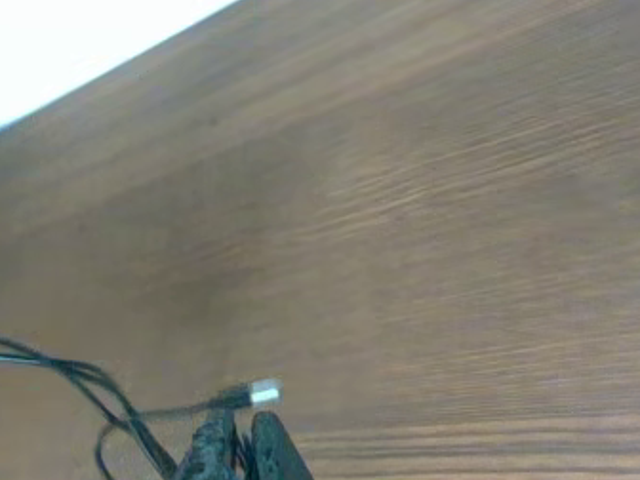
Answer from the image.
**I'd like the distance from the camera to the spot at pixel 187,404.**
I'd say 47.6 cm.

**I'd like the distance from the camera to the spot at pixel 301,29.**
I'd say 51.9 cm.

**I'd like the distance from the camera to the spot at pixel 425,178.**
I'd say 43.3 cm.

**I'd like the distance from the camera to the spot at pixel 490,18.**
I'd say 44.0 cm.

